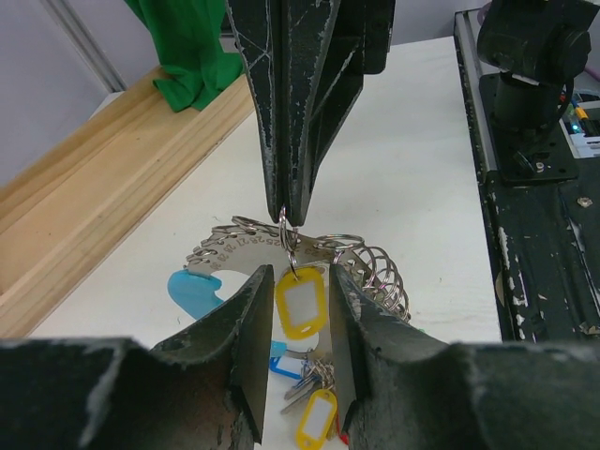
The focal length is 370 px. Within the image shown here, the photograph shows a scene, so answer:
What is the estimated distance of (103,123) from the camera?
0.63m

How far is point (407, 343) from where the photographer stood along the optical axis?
0.235ft

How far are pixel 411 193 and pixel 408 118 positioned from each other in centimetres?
13.6

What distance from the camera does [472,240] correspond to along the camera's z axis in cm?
35.5

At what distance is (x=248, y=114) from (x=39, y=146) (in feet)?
1.35

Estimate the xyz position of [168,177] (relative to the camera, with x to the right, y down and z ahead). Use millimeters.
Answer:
(-191, -65, 506)

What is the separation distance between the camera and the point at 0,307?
38.7 cm

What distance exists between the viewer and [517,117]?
15.46 inches

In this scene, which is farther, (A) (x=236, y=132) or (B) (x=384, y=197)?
(A) (x=236, y=132)

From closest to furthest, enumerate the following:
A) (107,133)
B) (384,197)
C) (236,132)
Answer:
(384,197) → (236,132) → (107,133)

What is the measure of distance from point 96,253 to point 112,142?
10.51 inches

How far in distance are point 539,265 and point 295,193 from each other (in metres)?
0.29

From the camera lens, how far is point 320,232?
0.41m

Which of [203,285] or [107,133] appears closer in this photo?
[203,285]

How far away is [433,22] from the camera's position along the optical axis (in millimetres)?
636

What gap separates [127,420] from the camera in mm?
33

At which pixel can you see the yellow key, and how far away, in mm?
(299,302), 161 mm

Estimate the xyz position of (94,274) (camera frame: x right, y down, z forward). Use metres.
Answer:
(-0.265, 0.063, 0.455)
